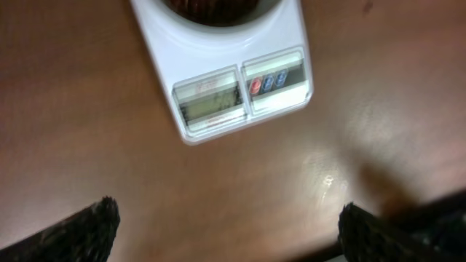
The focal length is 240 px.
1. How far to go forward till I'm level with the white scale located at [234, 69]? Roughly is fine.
Estimated 17 cm.
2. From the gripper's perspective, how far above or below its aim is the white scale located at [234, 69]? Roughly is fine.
About 2 cm up.
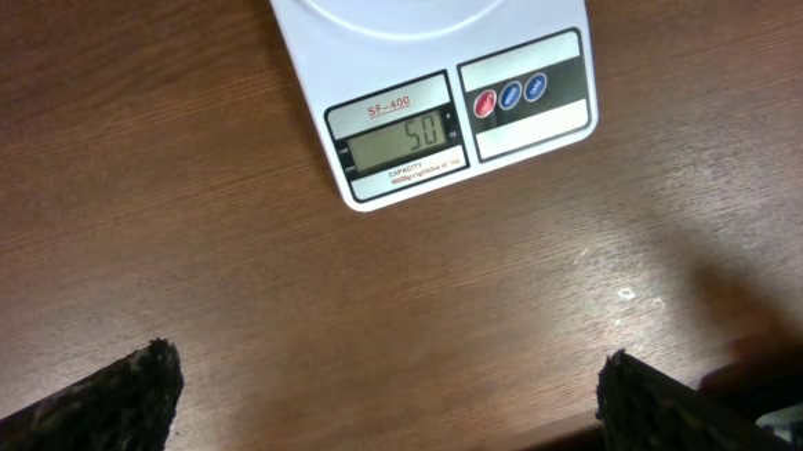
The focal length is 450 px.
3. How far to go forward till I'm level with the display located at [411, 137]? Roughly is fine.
Estimated 17 cm.
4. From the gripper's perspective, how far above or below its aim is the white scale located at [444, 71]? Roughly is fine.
About 4 cm up.
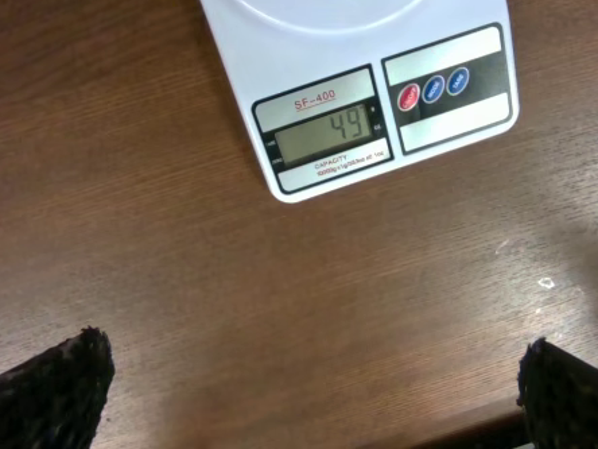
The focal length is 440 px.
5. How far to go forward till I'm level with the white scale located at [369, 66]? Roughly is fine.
Estimated 17 cm.
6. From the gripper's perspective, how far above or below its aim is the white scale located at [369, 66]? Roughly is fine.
About 4 cm up.
